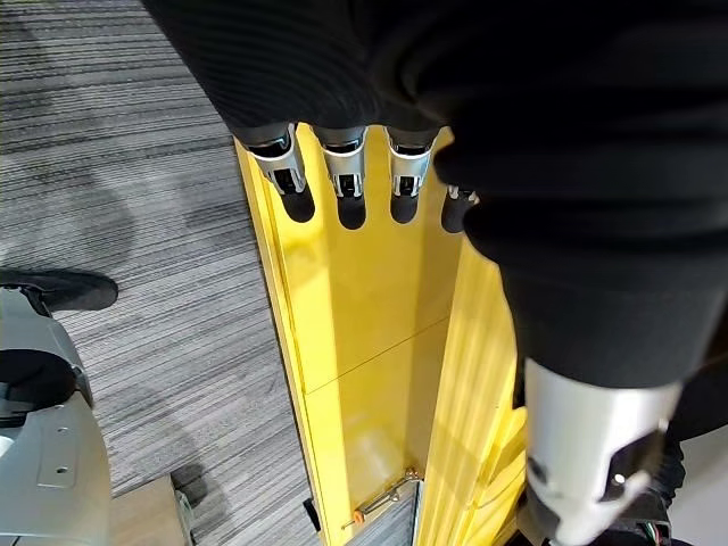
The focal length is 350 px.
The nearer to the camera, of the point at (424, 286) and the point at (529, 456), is the point at (529, 456).
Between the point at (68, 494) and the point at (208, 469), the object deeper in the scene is the point at (208, 469).
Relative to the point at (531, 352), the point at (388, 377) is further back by 82.0 centimeters.
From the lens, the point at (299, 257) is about 56.8 centimeters away.
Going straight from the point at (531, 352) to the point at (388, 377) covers 84.3 centimeters.
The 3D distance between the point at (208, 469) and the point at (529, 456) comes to 105.3 centimeters.
